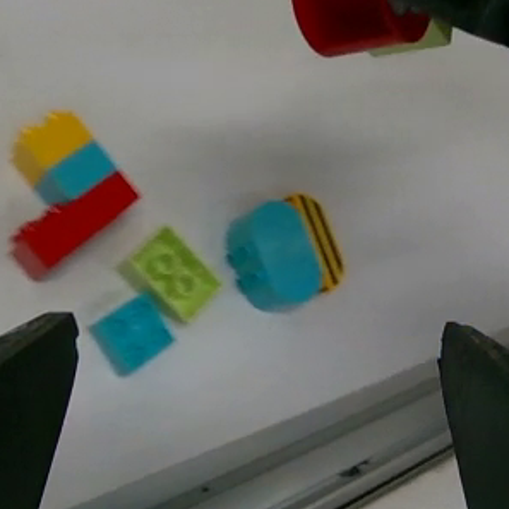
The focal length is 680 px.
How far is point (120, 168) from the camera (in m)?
0.38
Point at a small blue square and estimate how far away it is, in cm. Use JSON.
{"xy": [131, 335], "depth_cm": 34.5}
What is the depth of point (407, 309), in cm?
47.4
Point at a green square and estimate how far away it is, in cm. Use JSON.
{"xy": [165, 266], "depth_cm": 36.3}
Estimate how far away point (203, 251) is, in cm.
39.7
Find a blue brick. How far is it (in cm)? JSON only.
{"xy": [88, 167], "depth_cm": 33.8}
